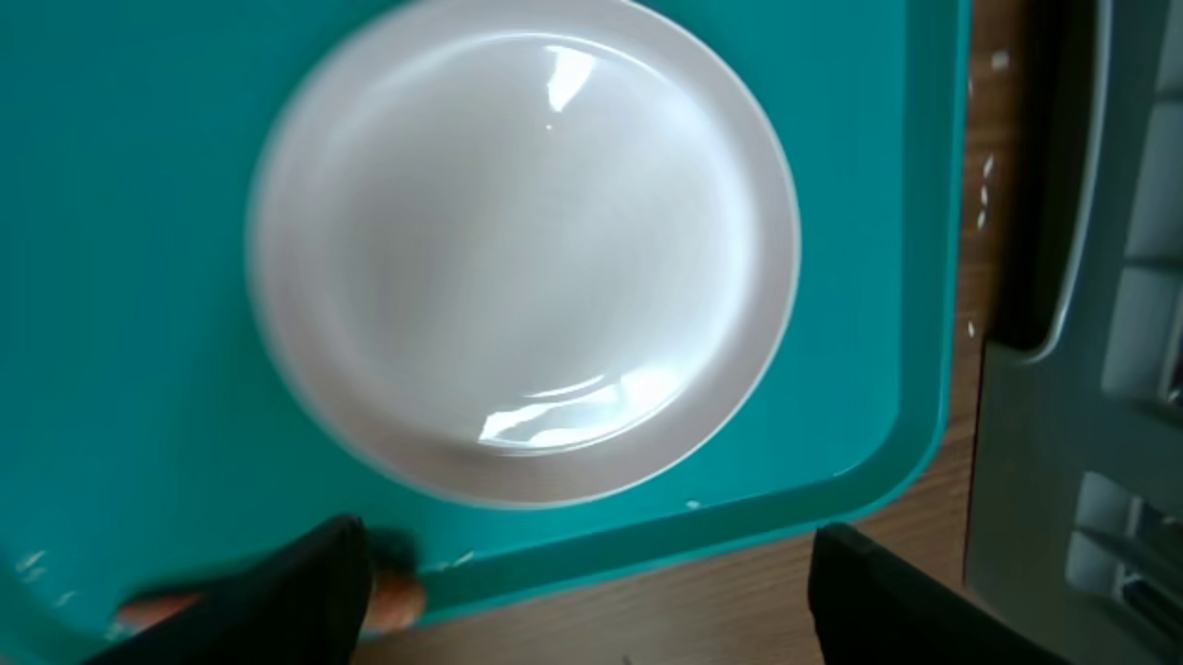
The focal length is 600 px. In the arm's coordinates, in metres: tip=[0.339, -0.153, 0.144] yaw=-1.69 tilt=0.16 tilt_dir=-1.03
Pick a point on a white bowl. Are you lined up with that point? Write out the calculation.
White bowl: at (527, 246)
Spot straight below the gripper: (542, 290)
Gap right in the picture ~ -0.005 m
Gap up in the picture ~ 0.018 m
Picture right, in the arm's axes = (cos(yaw), sin(yaw)) = (cos(-1.69), sin(-1.69)) = (-0.119, -0.993)
Picture up, in the arm's axes = (-sin(yaw), cos(yaw)) = (0.993, -0.119)
Move = gap right * picture right + gap up * picture up = -0.005 * (-0.119, -0.993) + 0.018 * (0.993, -0.119) = (0.018, 0.003) m
New position = tip + move = (0.339, -0.153) + (0.018, 0.003) = (0.357, -0.150) m
Distance to move = sqrt(0.018**2 + 0.003**2) = 0.018 m
Lined up (within 0.02 m)? 0.018 < 0.02, so yes
